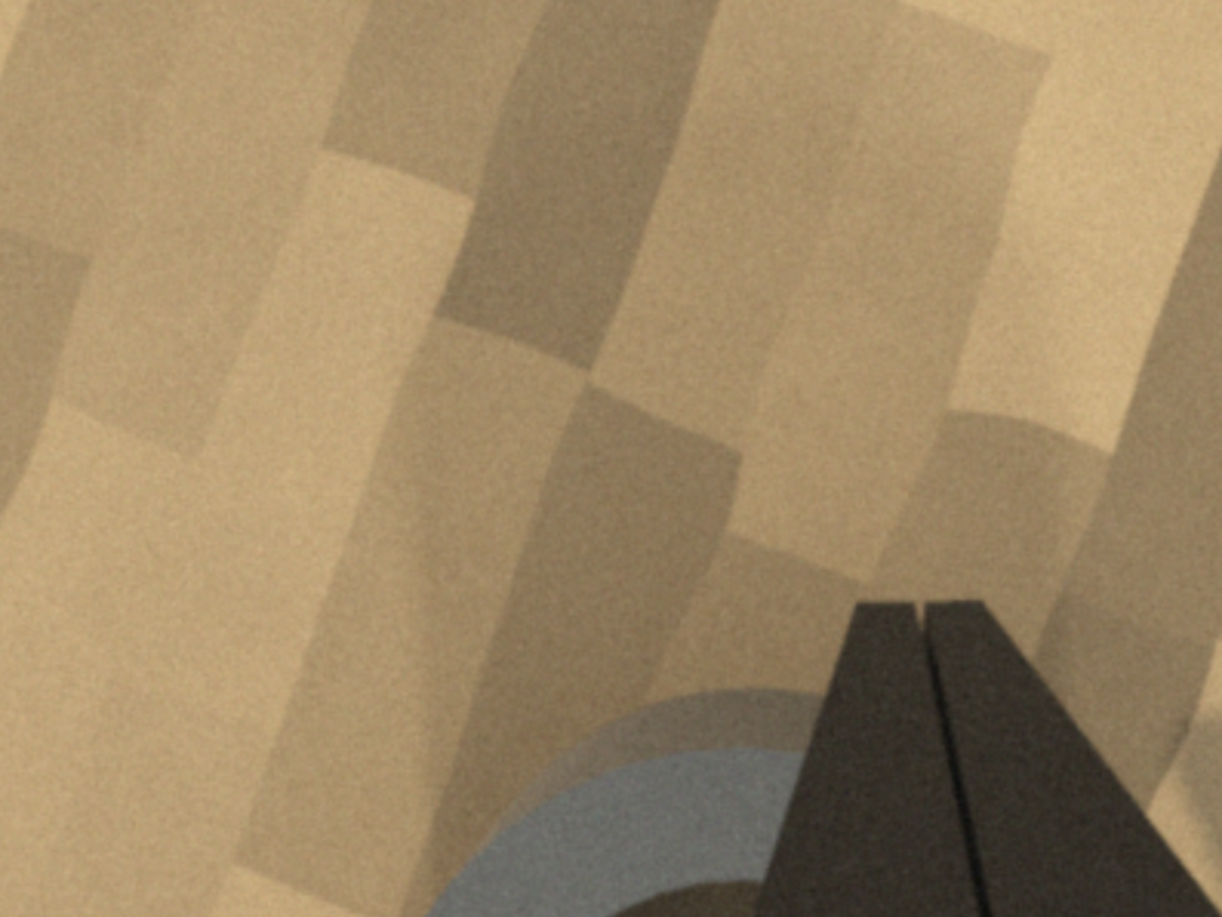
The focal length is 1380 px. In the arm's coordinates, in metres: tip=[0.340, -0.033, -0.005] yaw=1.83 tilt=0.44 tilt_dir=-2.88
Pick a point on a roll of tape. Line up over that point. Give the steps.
Roll of tape: pixel (561, 878)
Going straight down, the gripper lands at: (875, 558)
Offset right in the picture ≈ -0.051 m
Offset up in the picture ≈ -0.042 m
Picture right, in the arm's axes = (cos(yaw), sin(yaw)) = (cos(1.83), sin(1.83)) = (-0.256, 0.967)
Picture up, in the arm's axes = (-sin(yaw), cos(yaw)) = (-0.967, -0.256)
Move = offset right × picture right + offset up × picture up = -0.051 × (-0.256, 0.967) + (-0.042) × (-0.967, -0.256) = (0.054, -0.039) m
Goal = tip + move = (0.340, -0.033) + (0.054, -0.039) = (0.394, -0.072) m
Distance to move = √(0.054² + (-0.039)²) = 0.067 m
Lined up before moving (within 0.02 m)? 0.067 ≥ 0.02, so no
